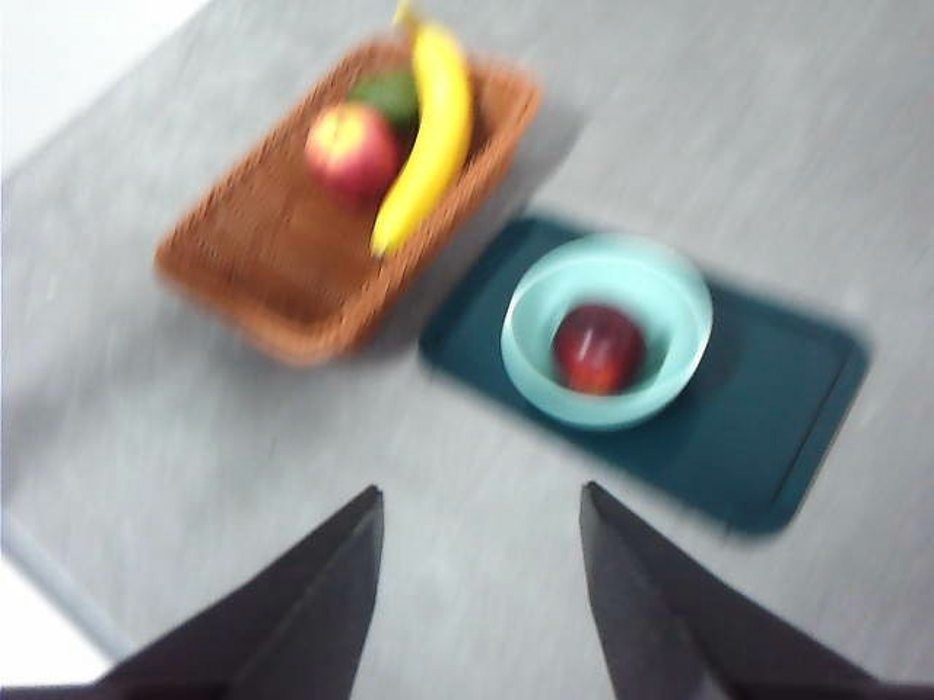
(1) Suppose the image is cut in two down the middle and only the left piece is saved. Is the part of the dark green tray seen at (x=737, y=448) in the saved piece?
Solution: no
(2) If this picture were projected onto a translucent screen, which side would the bowl seen at (x=631, y=273) be on for someone watching from behind it: right or left?
Solution: left
